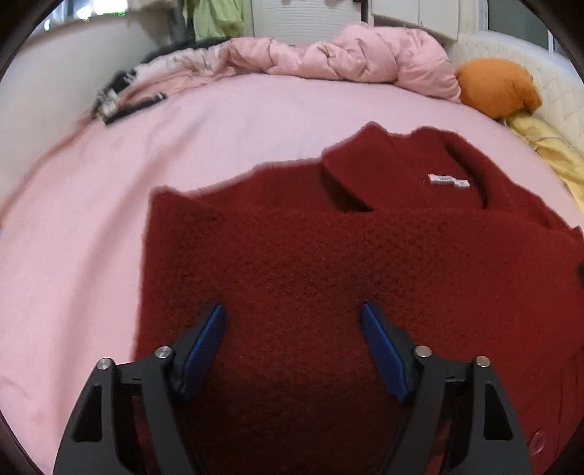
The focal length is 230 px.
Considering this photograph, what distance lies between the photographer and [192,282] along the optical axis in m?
0.11

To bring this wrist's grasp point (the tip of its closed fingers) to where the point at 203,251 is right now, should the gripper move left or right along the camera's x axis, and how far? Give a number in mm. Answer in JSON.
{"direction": "left", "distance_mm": 49}

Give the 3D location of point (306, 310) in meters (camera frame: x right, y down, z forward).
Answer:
(0.007, 0.030, 0.106)

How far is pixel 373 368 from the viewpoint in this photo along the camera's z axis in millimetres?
88

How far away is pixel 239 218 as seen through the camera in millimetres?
129

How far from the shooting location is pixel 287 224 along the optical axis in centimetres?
12.7

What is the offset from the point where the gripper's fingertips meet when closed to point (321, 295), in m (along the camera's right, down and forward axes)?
(0.015, -0.011, -0.021)

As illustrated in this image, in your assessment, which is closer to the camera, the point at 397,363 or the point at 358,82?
the point at 397,363

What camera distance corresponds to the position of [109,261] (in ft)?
0.45

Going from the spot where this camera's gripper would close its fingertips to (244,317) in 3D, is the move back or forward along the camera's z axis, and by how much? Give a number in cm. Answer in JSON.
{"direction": "back", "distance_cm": 2.6}

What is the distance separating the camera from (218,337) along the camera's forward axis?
95 millimetres

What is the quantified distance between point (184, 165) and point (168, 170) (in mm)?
20

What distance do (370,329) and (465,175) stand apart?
0.23 meters

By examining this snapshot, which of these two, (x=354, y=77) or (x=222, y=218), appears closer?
(x=222, y=218)

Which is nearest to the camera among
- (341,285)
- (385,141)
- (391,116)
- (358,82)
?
(341,285)

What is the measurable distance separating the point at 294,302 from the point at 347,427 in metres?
0.07

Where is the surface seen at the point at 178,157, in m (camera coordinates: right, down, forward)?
(-0.134, -0.108, 0.228)

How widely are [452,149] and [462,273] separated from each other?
0.673 feet

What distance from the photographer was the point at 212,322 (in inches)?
3.59

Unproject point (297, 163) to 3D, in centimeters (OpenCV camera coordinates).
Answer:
(0.5, -7.2, 18.3)

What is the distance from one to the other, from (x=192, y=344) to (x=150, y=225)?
8.3 centimetres

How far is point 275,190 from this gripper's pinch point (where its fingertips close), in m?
0.08

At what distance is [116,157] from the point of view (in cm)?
26.3

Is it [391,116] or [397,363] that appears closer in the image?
[397,363]

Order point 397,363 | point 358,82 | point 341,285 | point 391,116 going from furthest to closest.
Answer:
1. point 358,82
2. point 391,116
3. point 341,285
4. point 397,363

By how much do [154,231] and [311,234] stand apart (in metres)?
0.09

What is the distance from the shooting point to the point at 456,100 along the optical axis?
0.46m
